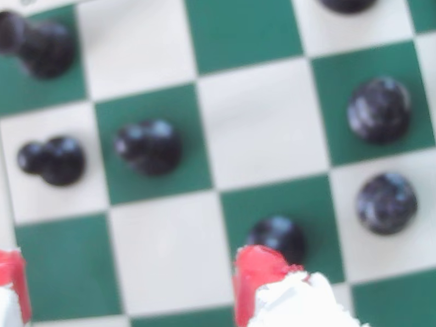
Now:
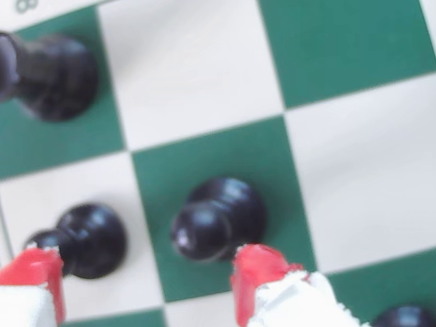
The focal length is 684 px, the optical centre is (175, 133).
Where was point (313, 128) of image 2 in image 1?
[216, 91]
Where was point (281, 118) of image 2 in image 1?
[195, 83]
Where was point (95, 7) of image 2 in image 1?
[75, 5]
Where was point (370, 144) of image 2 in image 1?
[253, 102]
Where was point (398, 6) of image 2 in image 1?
[280, 12]
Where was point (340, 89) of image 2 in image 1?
[235, 65]
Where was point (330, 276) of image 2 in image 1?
[222, 192]
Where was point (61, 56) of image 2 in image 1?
[50, 34]
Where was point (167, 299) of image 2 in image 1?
[112, 203]
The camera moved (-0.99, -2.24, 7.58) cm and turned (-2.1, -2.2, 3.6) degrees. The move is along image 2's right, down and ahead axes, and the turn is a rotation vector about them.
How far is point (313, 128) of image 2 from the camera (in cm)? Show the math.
Match in image 1: (216, 91)
Lens distortion: small
With the camera's turn undone = (216, 91) rotated by (2.1, 2.2, -3.6) degrees = (239, 62)
Disparity in x = 239 - 313 = -74 px
Pixels from centre = 239 - 175 = 64 px
Depth = (focal length * move right - pixels from centre * move ahead) / disparity = (684 * (-0.99) - 64 * 7.58) / (-74) = (-677.16 - 485.12) / (-74) = -1162.28 / (-74) = 15.7 cm
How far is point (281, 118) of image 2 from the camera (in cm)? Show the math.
Match in image 1: (195, 83)
Lens distortion: small
With the camera's turn undone = (195, 83) rotated by (2.1, 2.2, -3.6) degrees = (217, 56)
Disparity in x = 217 - 281 = -64 px
Pixels from centre = 217 - 175 = 42 px
Depth = (focal length * move right - pixels from centre * move ahead) / disparity = (684 * (-0.99) - 42 * 7.58) / (-64) = (-677.16 - 318.36) / (-64) = -995.52 / (-64) = 15.6 cm
